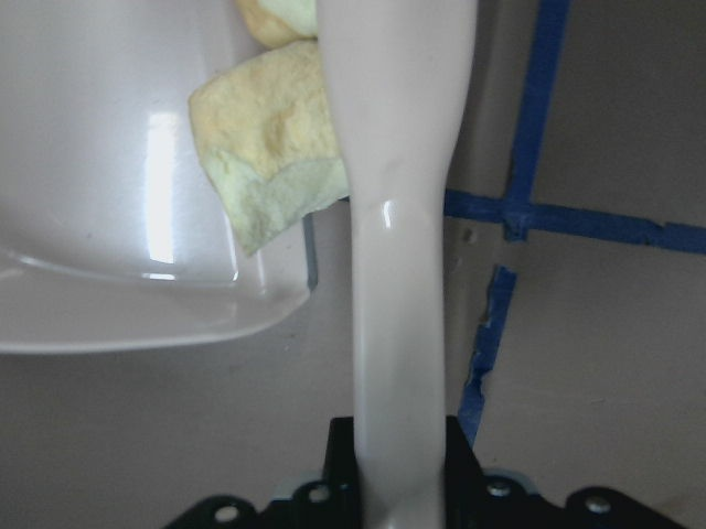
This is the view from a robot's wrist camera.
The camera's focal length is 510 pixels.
<question>dist the surface at (253,459) to the brush handle seen at (402,276)? A rough figure will do.</question>
<answer>15 centimetres.</answer>
<question>Okay, the surface at (556,387) versus the brush handle seen at (402,276): which one's closer to the camera?</question>
<answer>The brush handle seen at (402,276).</answer>
<question>What is the distance between the camera and the surface at (253,459)? A rough figure will do.</question>
<answer>23 centimetres.</answer>
<question>The surface at (388,236) — depth? A rough figure will do.</question>
<answer>12 centimetres.</answer>
<question>Judging from the image, how far is the surface at (483,347) from the surface at (388,236)? A rough figure will do.</question>
<answer>11 centimetres.</answer>
